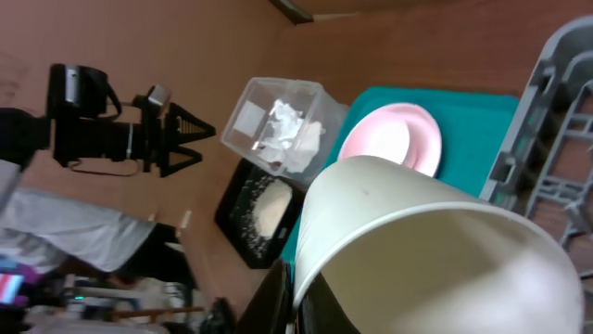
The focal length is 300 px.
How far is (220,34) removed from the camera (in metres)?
0.923

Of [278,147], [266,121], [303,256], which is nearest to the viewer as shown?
[303,256]

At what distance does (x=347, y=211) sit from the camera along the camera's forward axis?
8.4 cm

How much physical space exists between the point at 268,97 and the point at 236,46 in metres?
0.300

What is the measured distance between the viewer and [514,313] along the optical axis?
4.08 inches

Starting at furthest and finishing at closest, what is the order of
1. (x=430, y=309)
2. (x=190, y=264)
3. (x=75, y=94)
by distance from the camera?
(x=190, y=264)
(x=75, y=94)
(x=430, y=309)

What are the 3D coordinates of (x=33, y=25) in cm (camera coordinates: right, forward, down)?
(-61.9, 70.9, -33.3)

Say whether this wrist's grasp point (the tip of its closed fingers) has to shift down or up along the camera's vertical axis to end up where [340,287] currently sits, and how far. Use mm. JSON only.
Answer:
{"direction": "down", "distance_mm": 19}

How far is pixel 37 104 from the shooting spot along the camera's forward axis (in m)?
0.751

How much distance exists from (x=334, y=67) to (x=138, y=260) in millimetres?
1080

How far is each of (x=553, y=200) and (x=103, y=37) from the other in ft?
3.204

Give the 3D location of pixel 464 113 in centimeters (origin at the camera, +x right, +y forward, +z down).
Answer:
(24.0, 41.9, -7.3)

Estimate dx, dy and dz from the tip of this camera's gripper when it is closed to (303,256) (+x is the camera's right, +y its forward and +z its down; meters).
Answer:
(0.003, -0.011, -0.009)

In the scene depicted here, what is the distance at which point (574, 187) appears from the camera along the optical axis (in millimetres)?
296

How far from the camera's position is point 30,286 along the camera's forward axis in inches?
83.54

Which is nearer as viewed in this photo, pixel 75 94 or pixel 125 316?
pixel 75 94

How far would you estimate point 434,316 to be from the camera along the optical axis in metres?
0.124

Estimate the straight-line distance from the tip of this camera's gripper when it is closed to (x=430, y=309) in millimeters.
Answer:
71

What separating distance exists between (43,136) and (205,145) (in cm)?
62.2

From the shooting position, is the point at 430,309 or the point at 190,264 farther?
the point at 190,264

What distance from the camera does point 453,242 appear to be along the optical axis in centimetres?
12.4

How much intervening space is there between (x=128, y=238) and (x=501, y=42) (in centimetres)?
128.7

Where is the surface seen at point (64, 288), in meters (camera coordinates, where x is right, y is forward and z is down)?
(-1.755, 2.273, 0.934)

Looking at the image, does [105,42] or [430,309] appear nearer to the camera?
[430,309]

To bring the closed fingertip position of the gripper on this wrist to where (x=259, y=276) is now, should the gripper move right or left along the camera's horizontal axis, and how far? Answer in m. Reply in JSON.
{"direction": "left", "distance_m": 0.071}

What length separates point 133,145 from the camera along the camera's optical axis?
1.449ft

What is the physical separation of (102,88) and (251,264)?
40.1 centimetres
